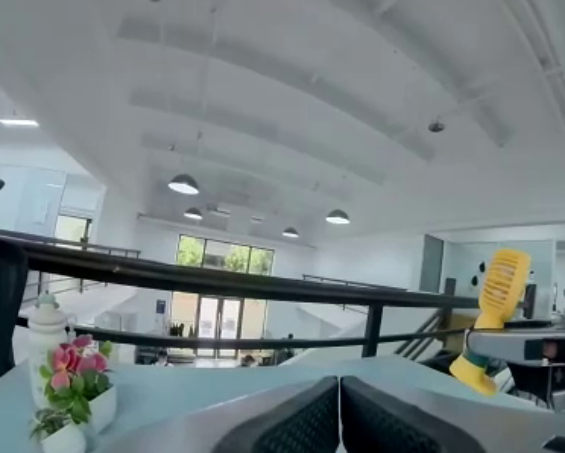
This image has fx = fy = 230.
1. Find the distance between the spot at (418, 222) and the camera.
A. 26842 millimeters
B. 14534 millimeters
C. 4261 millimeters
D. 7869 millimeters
C. 4261 millimeters
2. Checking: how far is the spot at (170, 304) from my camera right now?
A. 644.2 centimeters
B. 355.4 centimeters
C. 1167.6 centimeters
A. 644.2 centimeters
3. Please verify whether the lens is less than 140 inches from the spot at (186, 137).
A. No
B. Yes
A. No
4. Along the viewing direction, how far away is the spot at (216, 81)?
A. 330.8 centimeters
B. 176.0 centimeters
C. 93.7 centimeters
A. 330.8 centimeters
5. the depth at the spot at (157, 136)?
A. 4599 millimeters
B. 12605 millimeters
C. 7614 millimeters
A. 4599 millimeters
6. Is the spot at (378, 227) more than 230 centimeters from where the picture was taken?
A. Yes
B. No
A. Yes
